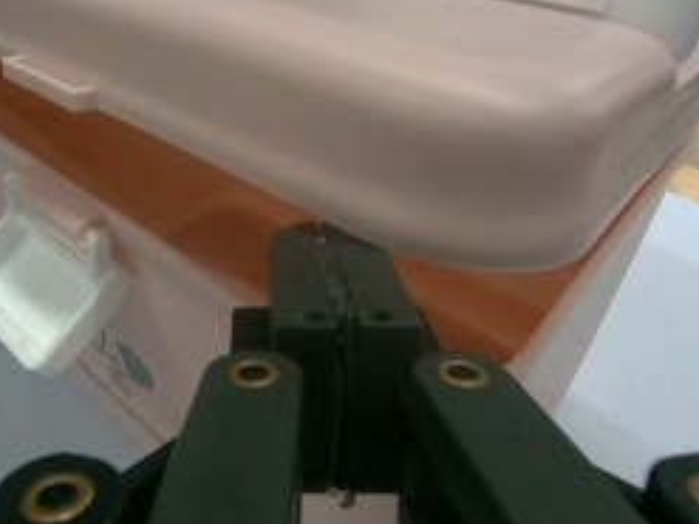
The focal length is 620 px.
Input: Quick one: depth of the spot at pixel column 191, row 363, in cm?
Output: 14.9 cm
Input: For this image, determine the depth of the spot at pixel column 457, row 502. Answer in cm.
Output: 6.2 cm
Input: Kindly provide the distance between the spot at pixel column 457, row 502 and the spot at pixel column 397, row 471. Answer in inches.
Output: 0.8 in
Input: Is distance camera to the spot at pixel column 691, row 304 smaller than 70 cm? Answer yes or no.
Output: Yes
